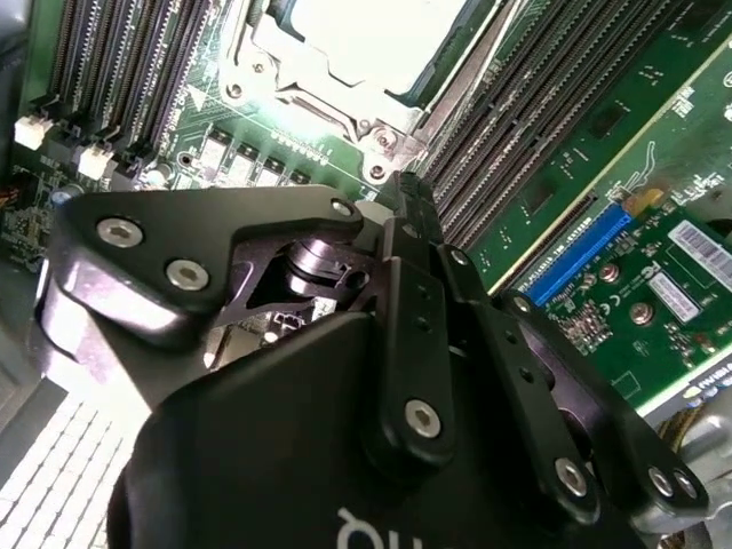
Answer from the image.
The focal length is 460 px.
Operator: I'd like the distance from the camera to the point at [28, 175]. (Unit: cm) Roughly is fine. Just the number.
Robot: 17
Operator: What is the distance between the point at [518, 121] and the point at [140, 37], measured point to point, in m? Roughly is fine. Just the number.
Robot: 0.12
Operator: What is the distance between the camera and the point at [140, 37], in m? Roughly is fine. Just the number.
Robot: 0.14
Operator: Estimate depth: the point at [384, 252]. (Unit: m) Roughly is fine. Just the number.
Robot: 0.12
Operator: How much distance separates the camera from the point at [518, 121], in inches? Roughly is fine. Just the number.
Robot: 6
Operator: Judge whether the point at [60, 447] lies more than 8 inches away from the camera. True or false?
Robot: False.
